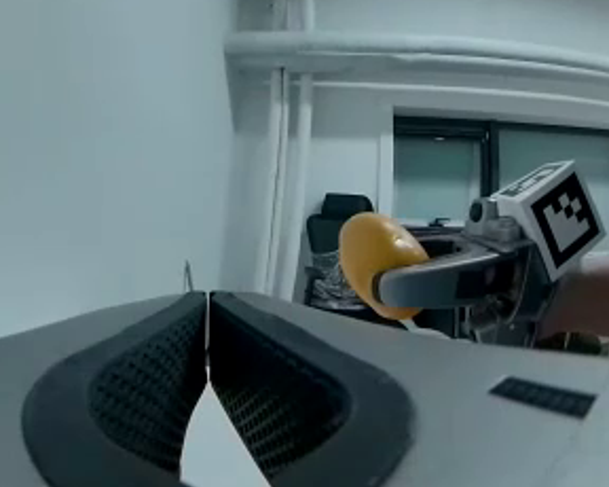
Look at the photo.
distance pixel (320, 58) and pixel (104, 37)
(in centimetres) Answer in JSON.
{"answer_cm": 148.9}

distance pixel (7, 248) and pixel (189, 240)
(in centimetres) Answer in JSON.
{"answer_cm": 105.5}

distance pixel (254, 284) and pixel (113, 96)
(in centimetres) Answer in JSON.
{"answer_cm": 162.9}

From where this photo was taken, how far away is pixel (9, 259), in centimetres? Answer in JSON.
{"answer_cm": 44.5}

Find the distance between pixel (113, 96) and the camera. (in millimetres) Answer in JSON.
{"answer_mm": 659}

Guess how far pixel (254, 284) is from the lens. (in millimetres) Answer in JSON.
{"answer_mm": 2148}

